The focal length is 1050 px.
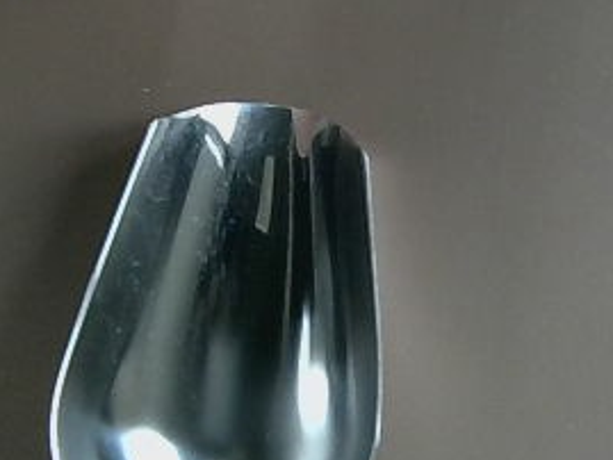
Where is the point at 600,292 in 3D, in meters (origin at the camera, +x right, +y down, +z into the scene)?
(0.094, 0.020, 0.332)

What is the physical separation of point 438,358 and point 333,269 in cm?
4.8

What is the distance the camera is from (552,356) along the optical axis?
33.5cm

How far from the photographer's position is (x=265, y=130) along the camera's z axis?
1.119 feet

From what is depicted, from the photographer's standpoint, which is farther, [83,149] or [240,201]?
[83,149]

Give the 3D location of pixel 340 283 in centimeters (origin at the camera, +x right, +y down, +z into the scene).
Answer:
(1.1, 1.7, 32.5)

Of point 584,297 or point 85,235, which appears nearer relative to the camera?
point 584,297

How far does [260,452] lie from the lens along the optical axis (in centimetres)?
32.8

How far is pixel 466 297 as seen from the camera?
1.113 ft

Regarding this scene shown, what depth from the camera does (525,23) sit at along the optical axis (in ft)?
1.097

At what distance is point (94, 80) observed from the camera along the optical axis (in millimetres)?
358

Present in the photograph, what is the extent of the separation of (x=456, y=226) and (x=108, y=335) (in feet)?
0.375

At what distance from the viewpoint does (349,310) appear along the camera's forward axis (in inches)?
12.63

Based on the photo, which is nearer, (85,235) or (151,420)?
(151,420)

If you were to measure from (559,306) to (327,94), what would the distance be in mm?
102

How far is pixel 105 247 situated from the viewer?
0.326 meters

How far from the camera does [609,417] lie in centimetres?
33.2

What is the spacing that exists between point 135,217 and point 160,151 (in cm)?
2.2

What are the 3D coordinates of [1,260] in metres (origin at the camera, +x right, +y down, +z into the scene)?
(-0.102, 0.010, 0.365)

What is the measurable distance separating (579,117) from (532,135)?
0.016 metres

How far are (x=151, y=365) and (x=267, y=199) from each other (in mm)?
63
